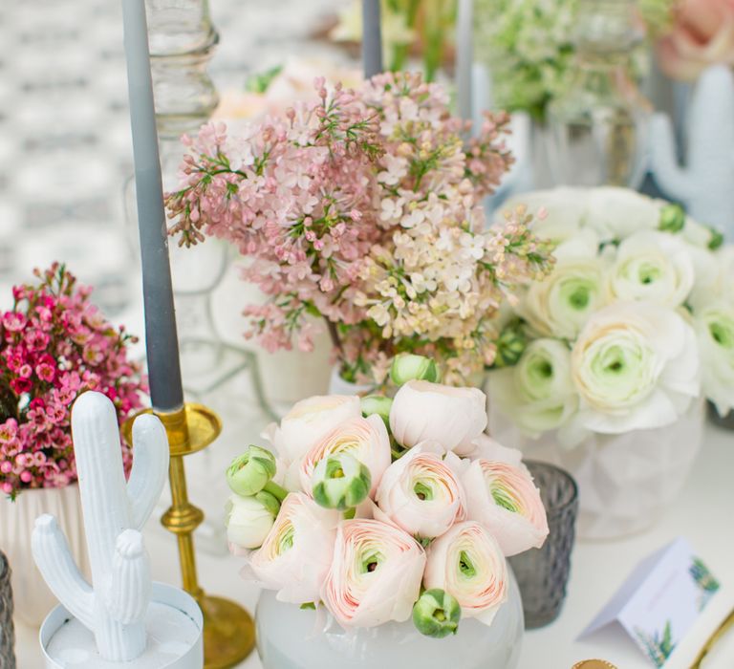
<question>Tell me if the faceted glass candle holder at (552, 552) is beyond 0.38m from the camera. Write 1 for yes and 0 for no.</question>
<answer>1</answer>
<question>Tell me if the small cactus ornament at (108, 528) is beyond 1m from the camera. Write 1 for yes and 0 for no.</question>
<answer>0</answer>
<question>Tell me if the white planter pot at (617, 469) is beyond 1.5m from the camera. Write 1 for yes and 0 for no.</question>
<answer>0</answer>
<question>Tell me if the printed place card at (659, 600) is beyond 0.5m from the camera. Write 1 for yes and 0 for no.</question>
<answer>1</answer>
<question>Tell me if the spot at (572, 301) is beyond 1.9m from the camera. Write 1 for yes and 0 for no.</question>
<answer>0</answer>
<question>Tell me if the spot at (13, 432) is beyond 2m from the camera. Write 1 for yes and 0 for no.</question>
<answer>0</answer>
